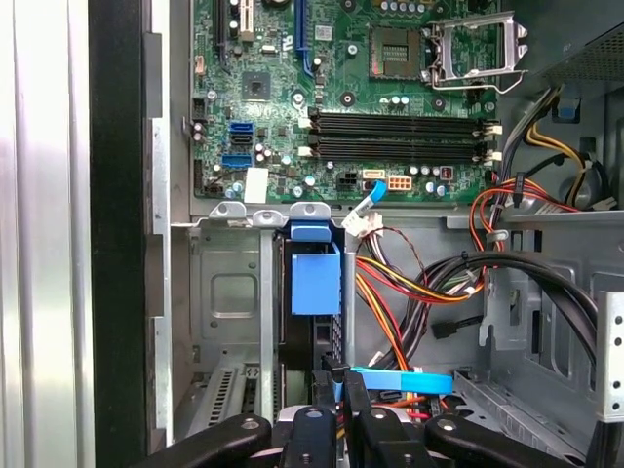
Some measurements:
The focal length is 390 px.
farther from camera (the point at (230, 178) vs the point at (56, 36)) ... The point at (230, 178)
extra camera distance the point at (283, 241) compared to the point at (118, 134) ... 2.9 cm
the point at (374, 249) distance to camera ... 30.6 cm
